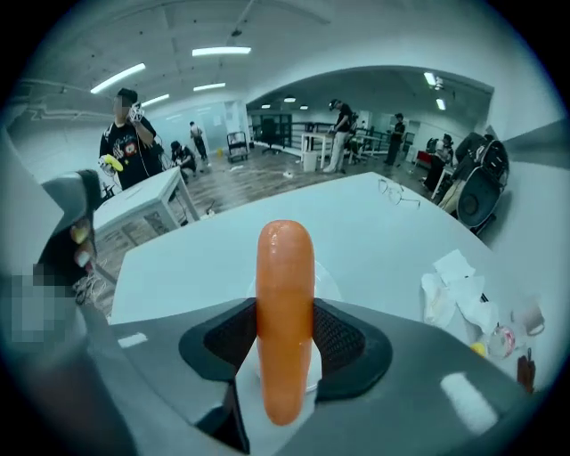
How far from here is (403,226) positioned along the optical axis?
0.282 metres

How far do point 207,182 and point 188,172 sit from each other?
4.398 feet

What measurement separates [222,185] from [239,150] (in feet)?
5.354

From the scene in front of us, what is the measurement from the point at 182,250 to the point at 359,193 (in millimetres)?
511

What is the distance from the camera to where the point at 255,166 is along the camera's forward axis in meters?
2.966

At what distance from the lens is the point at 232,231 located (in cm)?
28.5

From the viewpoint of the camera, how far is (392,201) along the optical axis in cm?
36.7

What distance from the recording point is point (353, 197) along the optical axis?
37.9cm

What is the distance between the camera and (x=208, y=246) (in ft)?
0.840

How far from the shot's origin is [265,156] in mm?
3649

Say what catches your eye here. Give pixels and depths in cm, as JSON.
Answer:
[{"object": "sausage", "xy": [286, 303], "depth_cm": 8.4}]

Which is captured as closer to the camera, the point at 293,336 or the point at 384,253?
the point at 293,336

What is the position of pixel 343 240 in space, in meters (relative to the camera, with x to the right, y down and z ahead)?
(0.119, 0.020, 0.259)

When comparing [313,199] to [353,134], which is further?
[353,134]

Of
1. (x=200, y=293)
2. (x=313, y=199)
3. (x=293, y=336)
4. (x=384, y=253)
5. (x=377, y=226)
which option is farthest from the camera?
(x=313, y=199)

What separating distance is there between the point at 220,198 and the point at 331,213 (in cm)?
202.8

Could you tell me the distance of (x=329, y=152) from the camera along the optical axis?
3.359m

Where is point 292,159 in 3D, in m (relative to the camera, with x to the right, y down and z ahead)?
(0.216, -1.799, 3.231)
